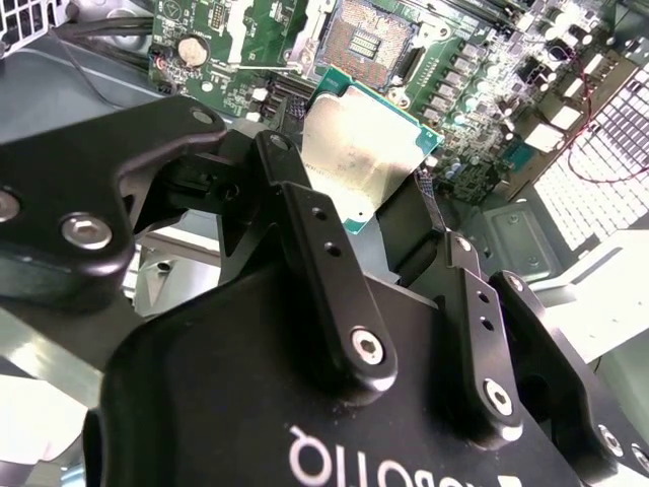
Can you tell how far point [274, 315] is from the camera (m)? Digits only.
0.075
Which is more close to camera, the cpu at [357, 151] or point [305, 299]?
point [305, 299]
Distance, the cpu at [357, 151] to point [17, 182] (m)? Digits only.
0.110
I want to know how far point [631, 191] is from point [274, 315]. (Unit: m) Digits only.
0.258
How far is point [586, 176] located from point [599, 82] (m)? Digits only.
0.069
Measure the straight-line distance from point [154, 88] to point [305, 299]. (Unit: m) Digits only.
0.297
